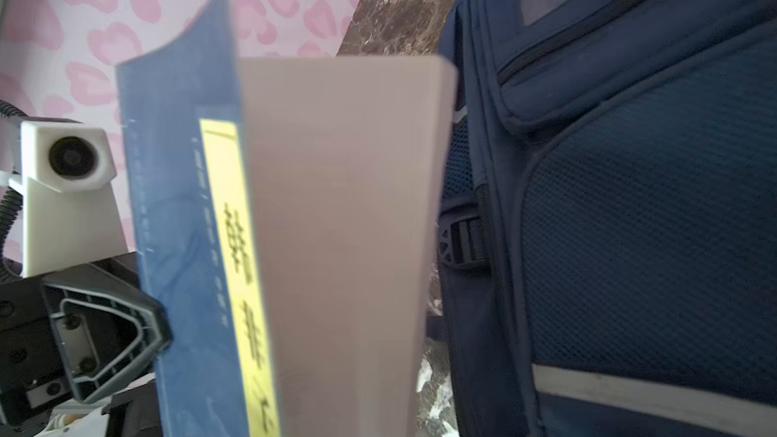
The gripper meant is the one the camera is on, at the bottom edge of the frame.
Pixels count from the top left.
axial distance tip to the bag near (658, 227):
3.9 cm.
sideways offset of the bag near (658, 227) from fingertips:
Right 10.2 cm.
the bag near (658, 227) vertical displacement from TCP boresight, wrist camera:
Up 4.2 cm.
